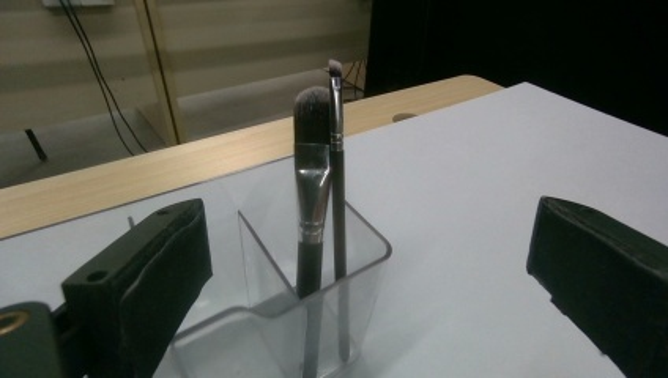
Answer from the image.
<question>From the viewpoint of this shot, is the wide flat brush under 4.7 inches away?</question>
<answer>no</answer>
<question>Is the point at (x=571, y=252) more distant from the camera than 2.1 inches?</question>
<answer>yes</answer>
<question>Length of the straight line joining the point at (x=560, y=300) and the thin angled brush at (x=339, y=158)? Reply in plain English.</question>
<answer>The segment joining the point at (x=560, y=300) and the thin angled brush at (x=339, y=158) has a length of 3.7 inches.</answer>
